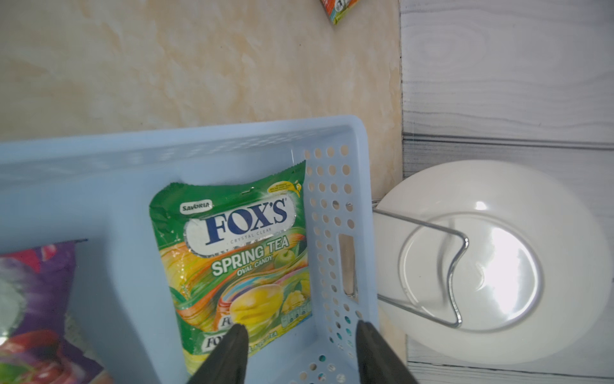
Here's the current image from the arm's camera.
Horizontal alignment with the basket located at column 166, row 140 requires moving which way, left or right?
Left.
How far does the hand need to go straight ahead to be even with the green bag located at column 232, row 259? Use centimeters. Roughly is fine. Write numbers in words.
Seven centimetres.
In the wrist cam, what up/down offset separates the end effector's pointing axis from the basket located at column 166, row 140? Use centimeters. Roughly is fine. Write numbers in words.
Up: seven centimetres.
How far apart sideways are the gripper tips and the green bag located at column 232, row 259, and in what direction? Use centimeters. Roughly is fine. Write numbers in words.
Left: six centimetres.
